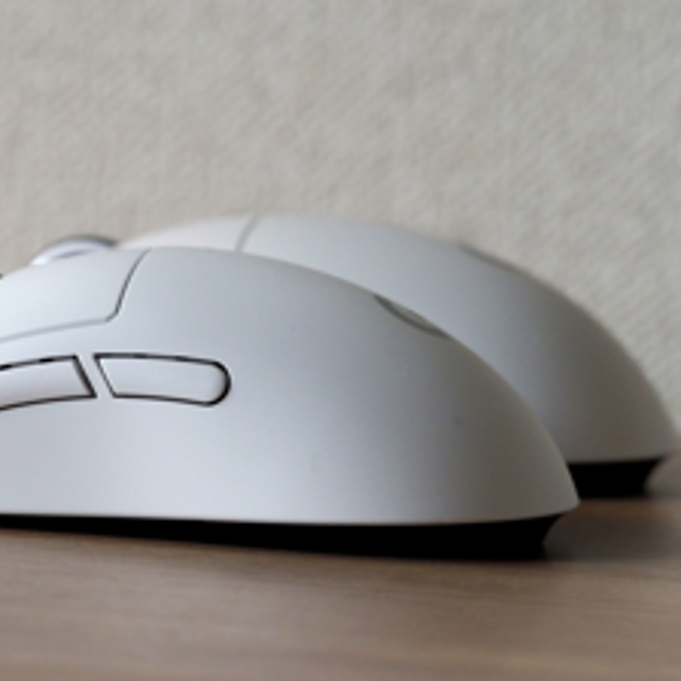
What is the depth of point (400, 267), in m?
0.600
